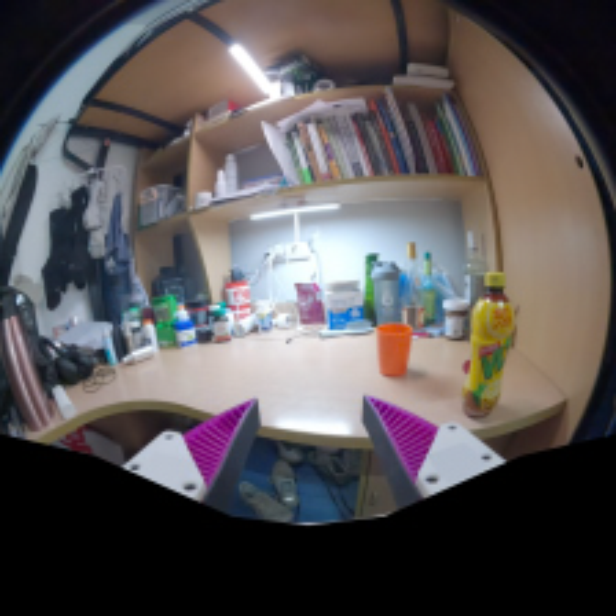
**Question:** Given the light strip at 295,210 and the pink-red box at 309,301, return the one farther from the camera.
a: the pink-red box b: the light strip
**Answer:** a: the pink-red box

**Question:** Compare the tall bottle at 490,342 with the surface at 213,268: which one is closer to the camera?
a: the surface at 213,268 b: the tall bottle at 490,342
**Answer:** b: the tall bottle at 490,342

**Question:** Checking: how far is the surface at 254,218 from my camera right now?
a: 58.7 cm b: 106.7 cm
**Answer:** b: 106.7 cm

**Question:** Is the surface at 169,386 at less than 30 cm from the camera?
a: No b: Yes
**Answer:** a: No

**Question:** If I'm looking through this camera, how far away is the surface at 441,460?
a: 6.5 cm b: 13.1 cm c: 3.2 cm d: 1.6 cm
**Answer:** a: 6.5 cm

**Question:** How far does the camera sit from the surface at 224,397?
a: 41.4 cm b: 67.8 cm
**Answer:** a: 41.4 cm

